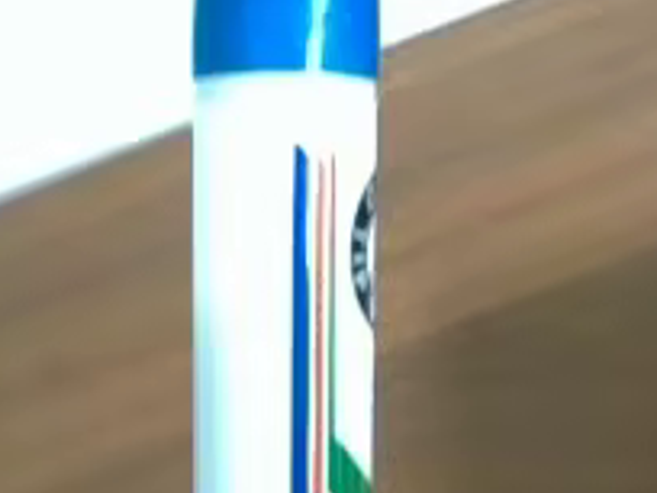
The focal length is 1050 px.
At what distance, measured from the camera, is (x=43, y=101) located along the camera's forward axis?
472 millimetres

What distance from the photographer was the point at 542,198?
0.45 meters

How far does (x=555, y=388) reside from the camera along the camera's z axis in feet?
1.34

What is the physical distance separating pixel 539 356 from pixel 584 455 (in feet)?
0.14

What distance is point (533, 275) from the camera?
17.12 inches

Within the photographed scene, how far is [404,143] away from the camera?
1.571ft

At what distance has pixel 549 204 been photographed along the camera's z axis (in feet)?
1.48

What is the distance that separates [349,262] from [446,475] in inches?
13.07

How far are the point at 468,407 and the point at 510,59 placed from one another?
6.83 inches

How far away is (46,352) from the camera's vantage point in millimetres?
452

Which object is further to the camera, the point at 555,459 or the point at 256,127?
the point at 555,459

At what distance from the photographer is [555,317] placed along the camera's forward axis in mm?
424

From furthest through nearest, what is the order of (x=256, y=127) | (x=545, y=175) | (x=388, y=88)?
(x=388, y=88), (x=545, y=175), (x=256, y=127)

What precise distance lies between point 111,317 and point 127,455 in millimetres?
66

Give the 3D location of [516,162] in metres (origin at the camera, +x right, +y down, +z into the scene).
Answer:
(0.082, -0.036, 0.464)

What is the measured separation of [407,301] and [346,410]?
0.36 m

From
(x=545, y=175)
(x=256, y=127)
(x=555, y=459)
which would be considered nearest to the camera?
(x=256, y=127)

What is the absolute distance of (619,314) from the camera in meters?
0.42

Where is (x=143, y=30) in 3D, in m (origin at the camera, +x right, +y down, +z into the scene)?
(-0.081, -0.094, 0.463)

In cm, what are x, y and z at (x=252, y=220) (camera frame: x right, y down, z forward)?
(-0.6, -0.2, 7.8)
